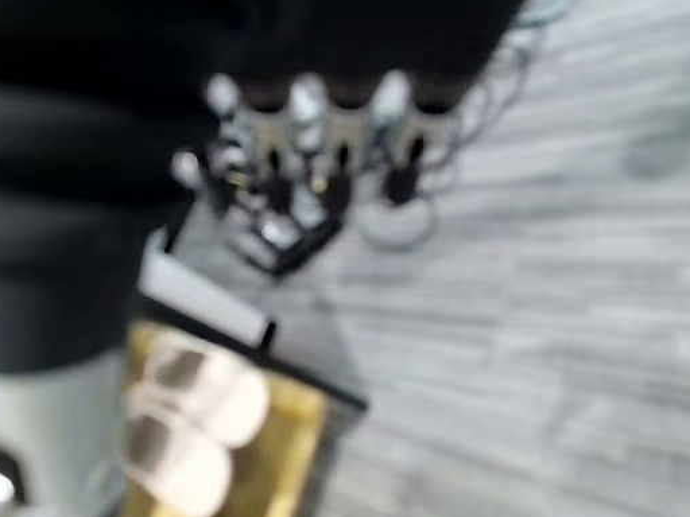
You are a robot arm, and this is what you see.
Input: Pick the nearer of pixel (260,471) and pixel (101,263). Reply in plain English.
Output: Between pixel (260,471) and pixel (101,263), the lens is nearest to pixel (101,263).
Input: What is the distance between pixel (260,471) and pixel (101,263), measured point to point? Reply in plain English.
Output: The Euclidean distance from pixel (260,471) to pixel (101,263) measures 74.3 centimeters.
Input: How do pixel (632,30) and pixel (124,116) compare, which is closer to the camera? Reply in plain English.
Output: Between pixel (632,30) and pixel (124,116), the one closer to the camera is pixel (124,116).
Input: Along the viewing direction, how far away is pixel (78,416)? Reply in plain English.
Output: Along the camera's viewing axis, pixel (78,416) is 10.9 centimeters out.
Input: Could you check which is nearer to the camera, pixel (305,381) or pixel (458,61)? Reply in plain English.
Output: Out of pixel (305,381) and pixel (458,61), closest to the camera is pixel (458,61).
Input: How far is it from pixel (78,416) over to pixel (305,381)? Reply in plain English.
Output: The distance of pixel (78,416) from pixel (305,381) is about 56.4 centimeters.
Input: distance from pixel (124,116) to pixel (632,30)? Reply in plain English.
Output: The segment joining pixel (124,116) and pixel (632,30) has a length of 118.8 centimeters.
